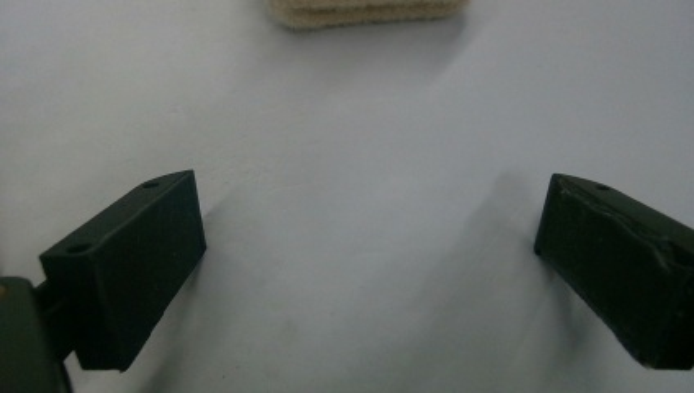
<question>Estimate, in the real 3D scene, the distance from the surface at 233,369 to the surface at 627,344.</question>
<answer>0.081 m.</answer>
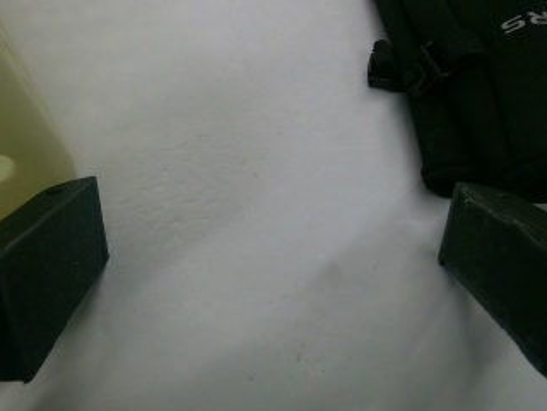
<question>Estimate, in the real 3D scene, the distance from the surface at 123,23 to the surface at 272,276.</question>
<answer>0.105 m.</answer>
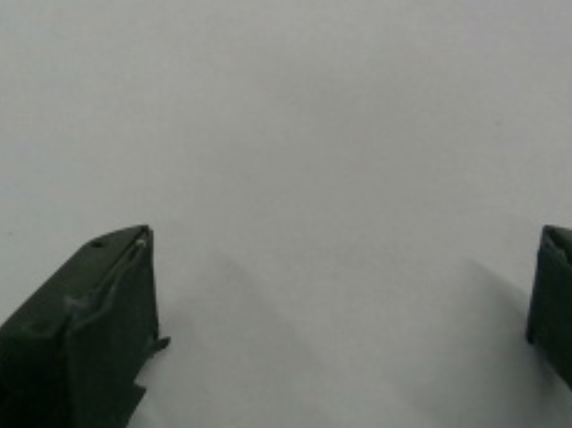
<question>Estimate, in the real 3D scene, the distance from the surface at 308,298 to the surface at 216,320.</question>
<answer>0.019 m.</answer>
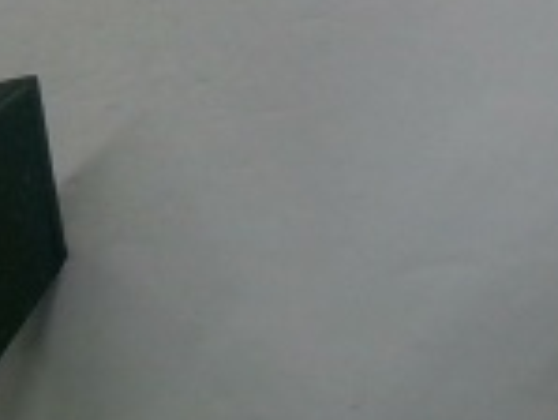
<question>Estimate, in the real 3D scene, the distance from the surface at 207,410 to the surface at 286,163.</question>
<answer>0.030 m.</answer>
